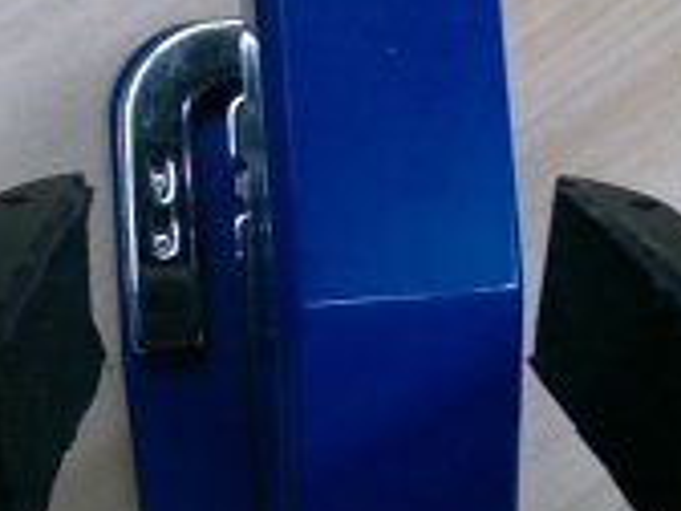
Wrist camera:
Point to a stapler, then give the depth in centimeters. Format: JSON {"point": [379, 261], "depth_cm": 8.3}
